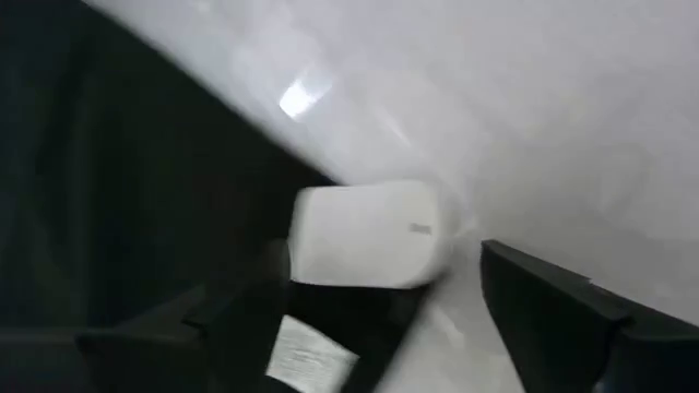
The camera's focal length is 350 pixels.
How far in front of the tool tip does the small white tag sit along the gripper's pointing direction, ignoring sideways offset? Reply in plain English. 16 millimetres or so.
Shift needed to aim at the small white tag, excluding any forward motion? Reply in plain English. The move is 27 millimetres left and 56 millimetres down.
